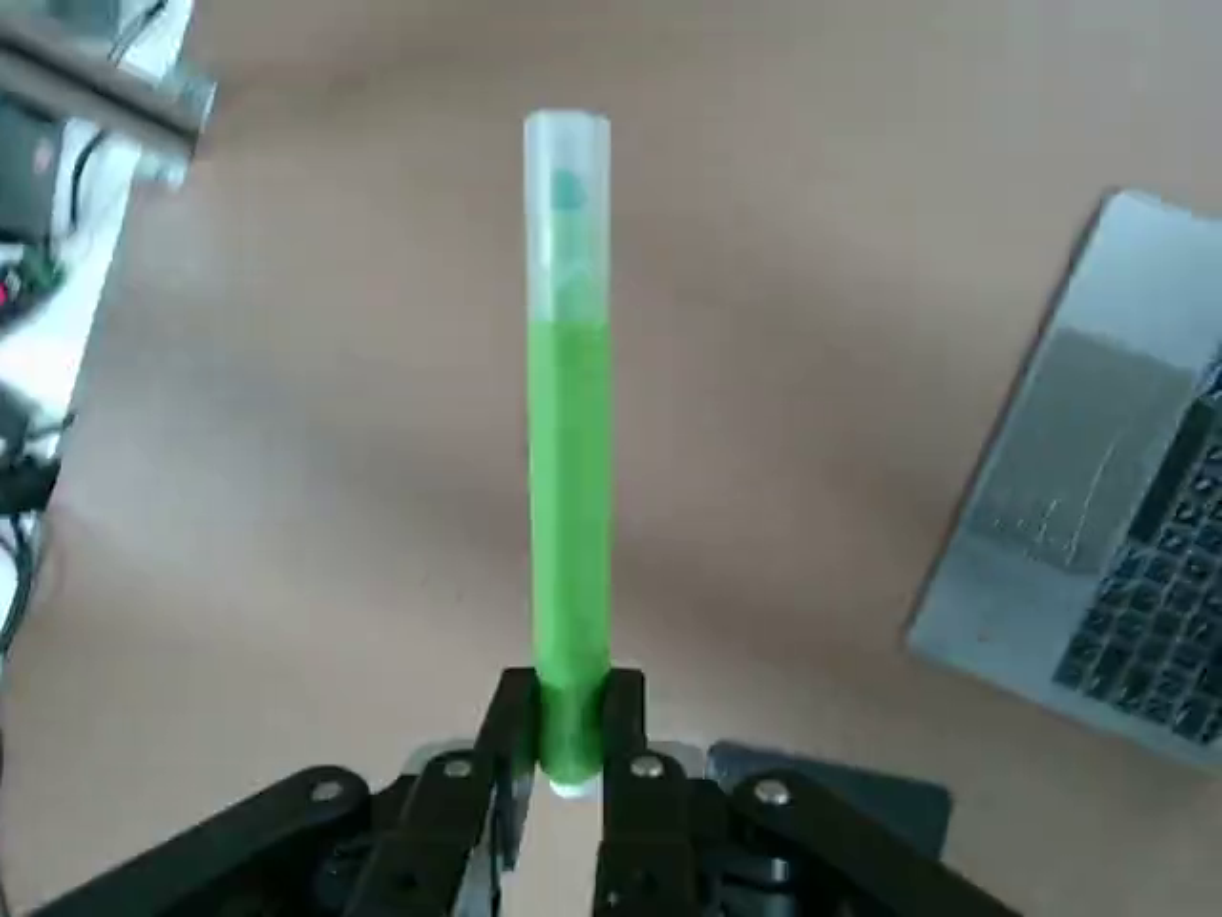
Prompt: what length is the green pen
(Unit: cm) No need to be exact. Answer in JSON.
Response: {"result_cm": 12}

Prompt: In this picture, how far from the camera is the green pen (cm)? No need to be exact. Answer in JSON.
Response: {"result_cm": 13}

